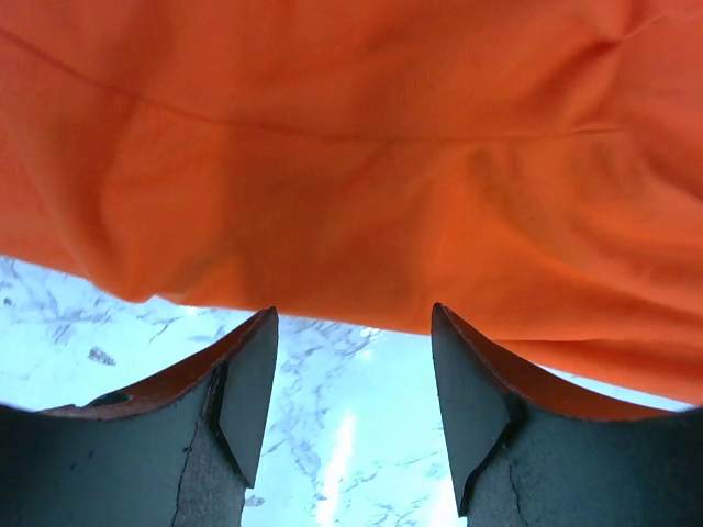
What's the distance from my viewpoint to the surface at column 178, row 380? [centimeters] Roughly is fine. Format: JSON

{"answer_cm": 9}

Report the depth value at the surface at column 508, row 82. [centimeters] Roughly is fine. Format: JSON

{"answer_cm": 13}

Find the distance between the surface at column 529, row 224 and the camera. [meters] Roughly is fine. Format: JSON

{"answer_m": 0.15}

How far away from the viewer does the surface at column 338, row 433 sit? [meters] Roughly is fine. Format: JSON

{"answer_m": 0.20}

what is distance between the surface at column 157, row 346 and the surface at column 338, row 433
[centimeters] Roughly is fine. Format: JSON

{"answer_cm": 9}

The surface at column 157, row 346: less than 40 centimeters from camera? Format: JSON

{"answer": true}

